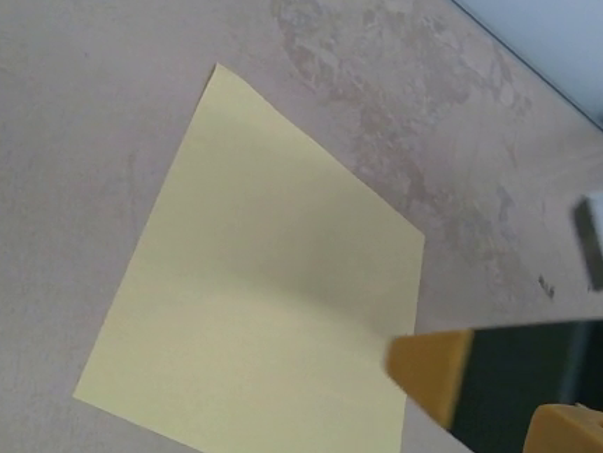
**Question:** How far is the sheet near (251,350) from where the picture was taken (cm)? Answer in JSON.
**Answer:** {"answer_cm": 26.7}

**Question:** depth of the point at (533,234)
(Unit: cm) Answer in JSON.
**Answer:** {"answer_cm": 53.8}

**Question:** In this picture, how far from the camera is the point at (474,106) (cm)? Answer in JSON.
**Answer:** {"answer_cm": 52.6}

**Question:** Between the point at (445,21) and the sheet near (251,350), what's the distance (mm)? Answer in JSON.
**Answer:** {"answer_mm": 402}

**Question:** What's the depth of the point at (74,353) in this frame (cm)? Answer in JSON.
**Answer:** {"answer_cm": 20.6}

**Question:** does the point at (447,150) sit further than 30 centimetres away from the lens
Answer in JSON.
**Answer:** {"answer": true}

